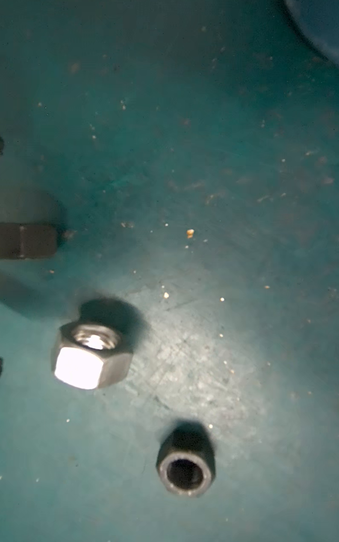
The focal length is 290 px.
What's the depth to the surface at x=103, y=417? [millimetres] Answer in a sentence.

Along the camera's viewing axis, the surface at x=103, y=417 is 116 millimetres out.

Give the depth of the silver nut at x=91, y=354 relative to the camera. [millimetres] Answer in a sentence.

Measured from the camera, the silver nut at x=91, y=354 is 89 millimetres away.

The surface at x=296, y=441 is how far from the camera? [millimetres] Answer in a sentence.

The surface at x=296, y=441 sits 109 millimetres from the camera.

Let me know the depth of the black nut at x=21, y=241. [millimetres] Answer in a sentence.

Along the camera's viewing axis, the black nut at x=21, y=241 is 90 millimetres out.

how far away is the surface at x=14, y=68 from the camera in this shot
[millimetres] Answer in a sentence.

In this image, the depth of the surface at x=14, y=68 is roughly 98 millimetres.

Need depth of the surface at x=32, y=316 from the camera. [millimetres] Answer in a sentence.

Seen from the camera, the surface at x=32, y=316 lies at a depth of 113 millimetres.

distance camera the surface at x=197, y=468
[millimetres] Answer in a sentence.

The surface at x=197, y=468 has a depth from the camera of 109 millimetres.

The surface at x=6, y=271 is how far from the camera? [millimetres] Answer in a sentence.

The depth of the surface at x=6, y=271 is 111 millimetres.

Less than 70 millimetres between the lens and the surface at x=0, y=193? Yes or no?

No.

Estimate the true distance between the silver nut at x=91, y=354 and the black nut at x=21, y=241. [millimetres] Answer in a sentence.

A straight line from the silver nut at x=91, y=354 to the black nut at x=21, y=241 would be 42 millimetres long.

